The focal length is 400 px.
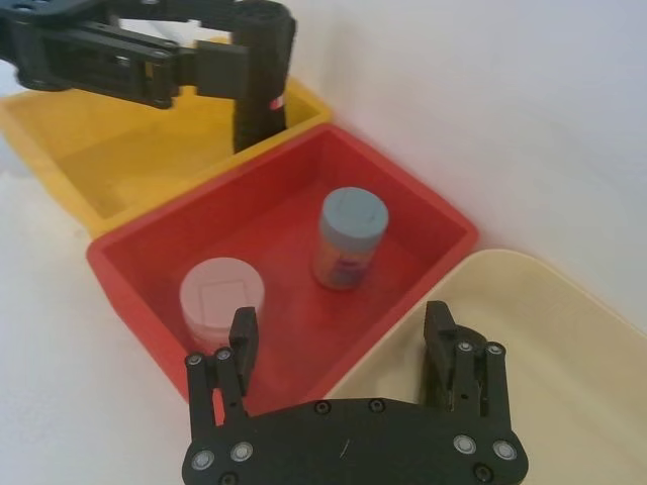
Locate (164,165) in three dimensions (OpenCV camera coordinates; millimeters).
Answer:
(-165, -79, 406)

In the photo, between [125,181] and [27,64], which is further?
[125,181]

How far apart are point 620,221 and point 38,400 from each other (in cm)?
40.8

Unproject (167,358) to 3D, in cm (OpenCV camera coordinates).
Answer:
(-9.0, 6.6, 22.5)

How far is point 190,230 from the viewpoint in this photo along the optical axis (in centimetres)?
31.7

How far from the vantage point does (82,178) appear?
379mm

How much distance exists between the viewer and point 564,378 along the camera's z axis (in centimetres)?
32.0

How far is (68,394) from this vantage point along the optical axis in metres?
0.270

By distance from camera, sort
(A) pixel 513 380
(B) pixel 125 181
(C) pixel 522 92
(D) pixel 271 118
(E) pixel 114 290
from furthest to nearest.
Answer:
(B) pixel 125 181 > (D) pixel 271 118 > (A) pixel 513 380 > (C) pixel 522 92 > (E) pixel 114 290

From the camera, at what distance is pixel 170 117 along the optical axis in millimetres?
445

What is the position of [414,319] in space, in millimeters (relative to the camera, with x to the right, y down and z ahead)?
(62, 54, 274)

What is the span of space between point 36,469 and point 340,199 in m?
0.264

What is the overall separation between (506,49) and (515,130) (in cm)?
5.6

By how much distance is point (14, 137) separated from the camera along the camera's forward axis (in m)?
0.306

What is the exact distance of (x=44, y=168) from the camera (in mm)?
293

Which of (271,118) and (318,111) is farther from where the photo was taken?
(318,111)

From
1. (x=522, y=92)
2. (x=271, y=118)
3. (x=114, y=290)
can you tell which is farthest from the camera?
(x=271, y=118)

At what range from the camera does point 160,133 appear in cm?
43.2

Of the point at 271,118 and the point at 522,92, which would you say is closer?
the point at 522,92

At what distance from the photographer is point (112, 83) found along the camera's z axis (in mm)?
134

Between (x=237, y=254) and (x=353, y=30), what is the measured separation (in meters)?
0.219

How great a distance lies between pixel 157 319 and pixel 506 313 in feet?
0.897

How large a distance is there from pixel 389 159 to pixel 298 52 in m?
0.144
